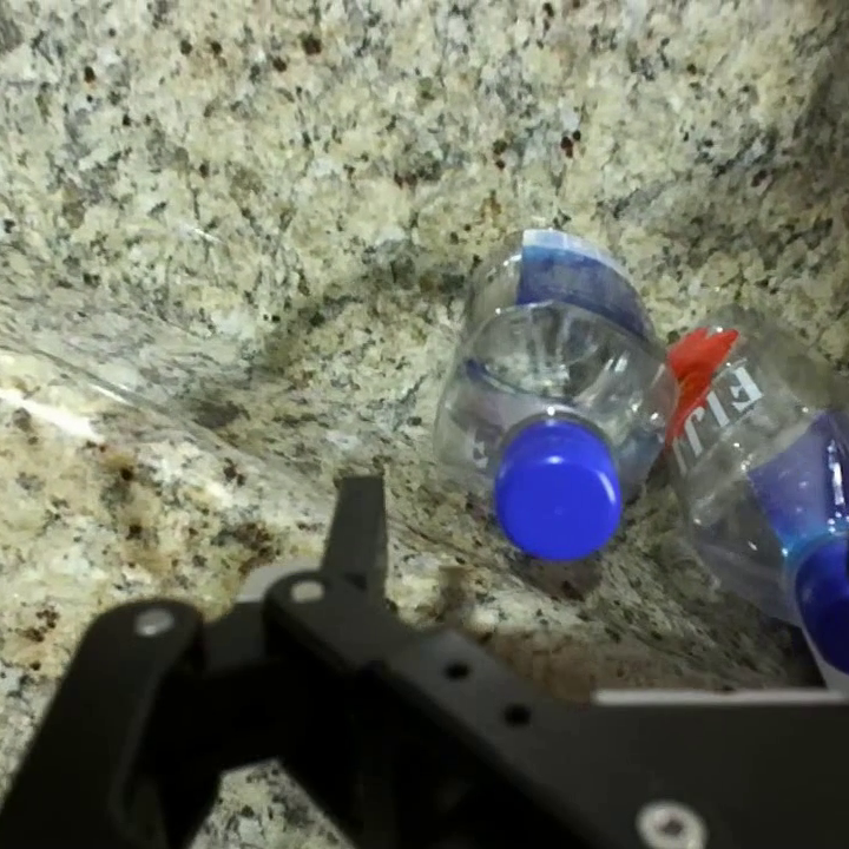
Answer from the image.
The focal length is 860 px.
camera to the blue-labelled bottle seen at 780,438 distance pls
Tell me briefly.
Roughly 24.6 centimetres from the viewpoint.
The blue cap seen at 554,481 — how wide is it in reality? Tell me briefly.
About 2.9 centimetres.
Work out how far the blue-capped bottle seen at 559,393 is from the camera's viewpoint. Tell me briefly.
Its depth is about 22.8 centimetres.
